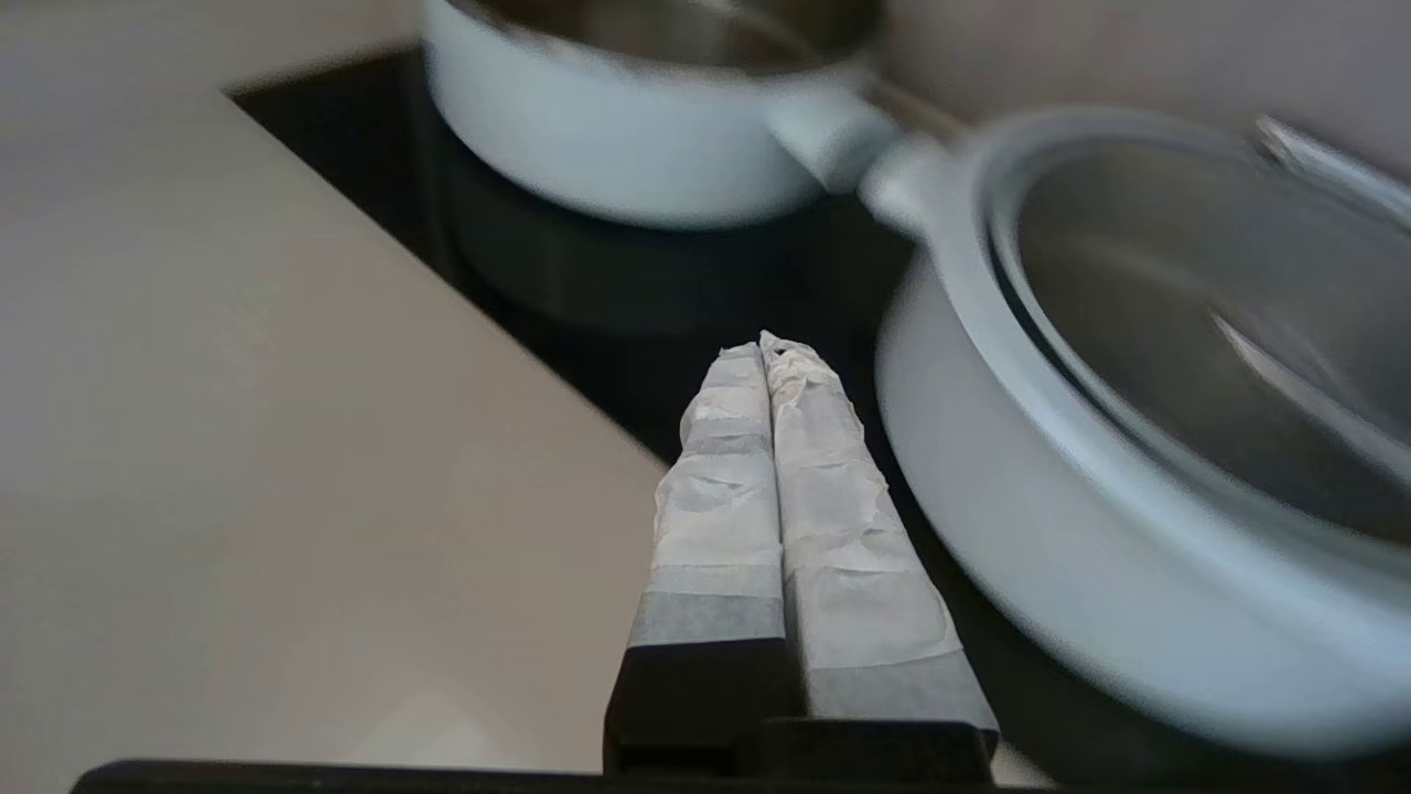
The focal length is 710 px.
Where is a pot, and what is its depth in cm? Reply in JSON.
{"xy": [668, 111], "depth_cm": 39.8}
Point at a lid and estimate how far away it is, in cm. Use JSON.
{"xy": [1163, 240], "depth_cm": 41.7}
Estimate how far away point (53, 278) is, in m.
0.36
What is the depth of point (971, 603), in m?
0.34
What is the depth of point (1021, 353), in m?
0.27
